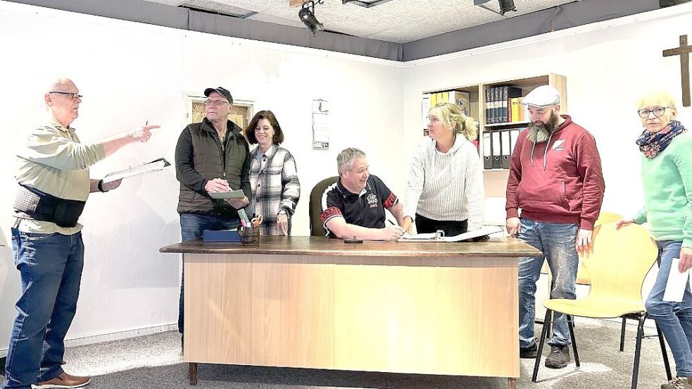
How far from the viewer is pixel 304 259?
335cm

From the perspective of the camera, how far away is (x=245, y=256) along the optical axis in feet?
11.2

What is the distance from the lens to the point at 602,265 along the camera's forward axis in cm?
365

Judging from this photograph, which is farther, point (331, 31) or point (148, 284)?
point (331, 31)

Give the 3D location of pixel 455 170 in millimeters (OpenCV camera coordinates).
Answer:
(664, -148, 3875)

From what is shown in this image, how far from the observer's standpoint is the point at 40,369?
344 cm

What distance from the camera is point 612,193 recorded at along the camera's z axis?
5.02 m

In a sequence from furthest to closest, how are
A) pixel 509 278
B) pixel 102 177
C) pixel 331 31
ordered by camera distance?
pixel 331 31
pixel 102 177
pixel 509 278

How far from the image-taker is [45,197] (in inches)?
125

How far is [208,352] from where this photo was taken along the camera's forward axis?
3.47 metres

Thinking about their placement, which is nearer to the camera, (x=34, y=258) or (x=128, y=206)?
(x=34, y=258)

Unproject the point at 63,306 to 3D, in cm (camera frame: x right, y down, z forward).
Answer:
(-154, 61, 346)

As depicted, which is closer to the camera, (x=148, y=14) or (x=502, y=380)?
(x=502, y=380)

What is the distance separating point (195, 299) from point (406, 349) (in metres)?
1.17

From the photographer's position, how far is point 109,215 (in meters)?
4.65

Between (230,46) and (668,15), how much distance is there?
3.37 m

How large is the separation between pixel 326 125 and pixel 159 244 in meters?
1.92

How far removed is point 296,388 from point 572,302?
5.23ft

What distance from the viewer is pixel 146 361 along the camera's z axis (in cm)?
408

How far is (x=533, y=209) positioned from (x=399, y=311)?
1.16 metres

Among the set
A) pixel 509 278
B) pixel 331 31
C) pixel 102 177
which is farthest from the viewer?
pixel 331 31

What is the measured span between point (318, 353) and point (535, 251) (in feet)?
4.06

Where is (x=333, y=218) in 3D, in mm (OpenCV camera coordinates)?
(-72, 134, 3629)
